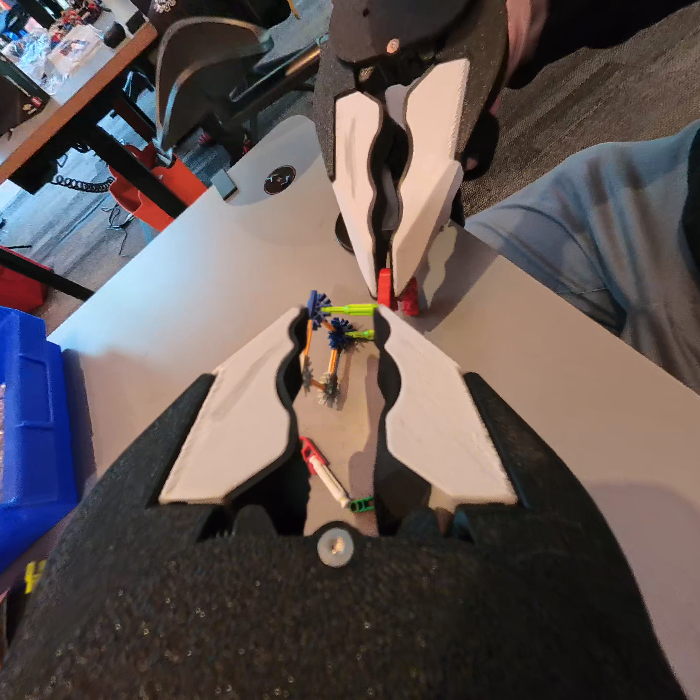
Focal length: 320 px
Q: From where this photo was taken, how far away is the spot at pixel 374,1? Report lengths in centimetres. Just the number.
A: 14.3
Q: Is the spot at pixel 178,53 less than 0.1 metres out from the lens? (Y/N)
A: N.
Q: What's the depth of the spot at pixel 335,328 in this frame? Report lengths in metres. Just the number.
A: 0.200
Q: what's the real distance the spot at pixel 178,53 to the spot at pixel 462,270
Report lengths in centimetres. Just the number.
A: 30.4
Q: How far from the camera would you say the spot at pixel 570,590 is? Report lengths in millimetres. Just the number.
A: 52
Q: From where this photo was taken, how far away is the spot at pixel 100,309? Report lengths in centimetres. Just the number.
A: 34.1
